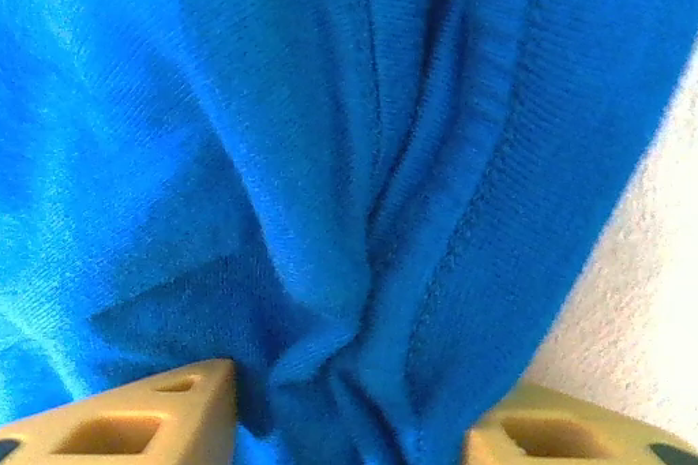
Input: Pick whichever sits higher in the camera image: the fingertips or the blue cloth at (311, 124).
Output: the blue cloth at (311, 124)
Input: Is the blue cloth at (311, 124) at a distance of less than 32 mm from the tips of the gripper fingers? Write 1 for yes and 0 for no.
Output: 0
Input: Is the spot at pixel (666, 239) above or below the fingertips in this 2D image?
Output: above
